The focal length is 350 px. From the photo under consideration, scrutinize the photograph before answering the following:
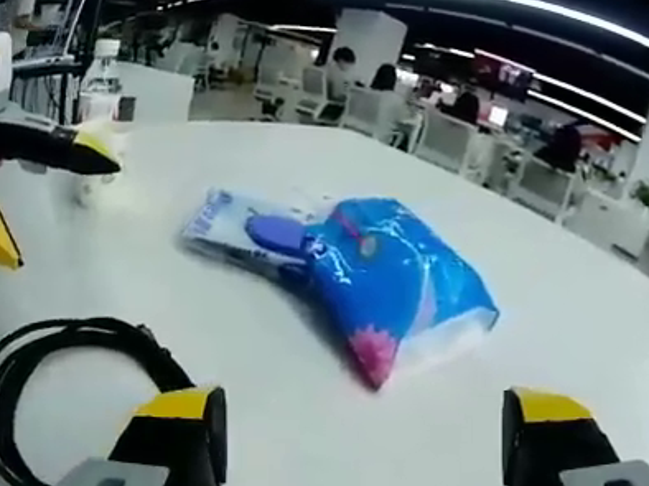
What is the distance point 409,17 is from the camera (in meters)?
4.742

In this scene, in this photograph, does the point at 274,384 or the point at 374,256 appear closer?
the point at 274,384

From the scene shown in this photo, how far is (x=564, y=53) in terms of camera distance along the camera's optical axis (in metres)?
3.788

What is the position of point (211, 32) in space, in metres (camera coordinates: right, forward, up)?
(-1.967, 4.856, 3.467)

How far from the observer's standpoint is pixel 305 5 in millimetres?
4680

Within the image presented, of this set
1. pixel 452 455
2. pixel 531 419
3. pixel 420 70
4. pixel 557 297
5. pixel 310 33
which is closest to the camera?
pixel 531 419

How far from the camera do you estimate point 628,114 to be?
3.513 meters

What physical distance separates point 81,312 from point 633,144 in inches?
236.09

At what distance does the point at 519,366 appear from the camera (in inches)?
10.24

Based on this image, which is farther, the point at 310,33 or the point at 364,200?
the point at 310,33

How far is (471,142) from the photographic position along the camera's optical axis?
2388mm

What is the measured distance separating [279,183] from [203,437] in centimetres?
47.8

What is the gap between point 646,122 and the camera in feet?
10.814

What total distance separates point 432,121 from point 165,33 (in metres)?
4.761

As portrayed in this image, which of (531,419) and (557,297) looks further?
(557,297)

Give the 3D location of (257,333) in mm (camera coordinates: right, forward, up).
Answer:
(-48, 242, -64)

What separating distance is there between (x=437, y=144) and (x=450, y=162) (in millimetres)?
190

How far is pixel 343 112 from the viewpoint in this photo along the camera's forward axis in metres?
3.295

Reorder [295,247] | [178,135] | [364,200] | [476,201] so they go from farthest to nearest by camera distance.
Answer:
[476,201] → [178,135] → [295,247] → [364,200]

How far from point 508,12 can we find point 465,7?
0.680 metres

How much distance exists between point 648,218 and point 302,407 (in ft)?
11.565

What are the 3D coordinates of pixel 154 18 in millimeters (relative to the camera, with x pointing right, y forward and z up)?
(-2922, 4397, 3626)

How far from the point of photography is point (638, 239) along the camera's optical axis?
2245 millimetres
